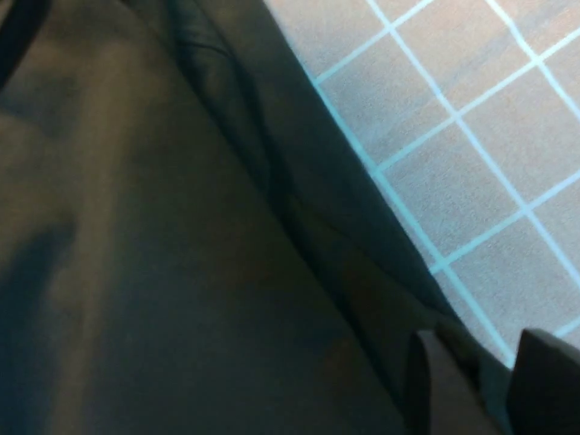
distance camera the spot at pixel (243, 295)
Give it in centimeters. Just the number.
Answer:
21
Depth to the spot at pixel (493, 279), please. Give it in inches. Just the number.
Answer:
9
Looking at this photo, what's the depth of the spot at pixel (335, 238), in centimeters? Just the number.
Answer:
22
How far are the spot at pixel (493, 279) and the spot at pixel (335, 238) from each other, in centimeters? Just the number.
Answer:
7
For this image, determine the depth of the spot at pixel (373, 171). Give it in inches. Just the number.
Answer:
9
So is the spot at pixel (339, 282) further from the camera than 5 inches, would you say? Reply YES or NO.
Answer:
YES
